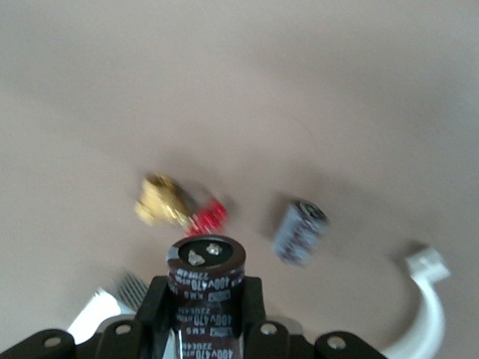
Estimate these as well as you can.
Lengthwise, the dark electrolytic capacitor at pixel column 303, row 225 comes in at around 52 mm.
